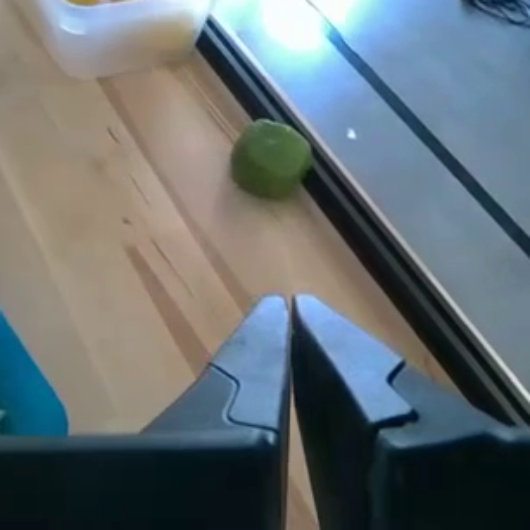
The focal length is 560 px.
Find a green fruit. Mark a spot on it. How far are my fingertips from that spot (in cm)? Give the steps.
Where the fingertips would meet: at (300, 316), depth ≈ 10.9 cm
Green fruit: at (271, 157), depth ≈ 36.0 cm
Ahead = object depth - fingertip depth = 36.0 - 10.9 = 25.1 cm
Right of the fingertips ≈ 0.6 cm
Down from the fingertips ≈ -5.9 cm
Straight-line distance = sqrt(ahead^2 + right^2 + down^2) = sqrt(25.1^2 + 0.6^2 + (-5.9)^2) = 25.8 cm
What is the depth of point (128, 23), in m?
0.373
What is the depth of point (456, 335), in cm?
33.8
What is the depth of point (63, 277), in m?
0.308
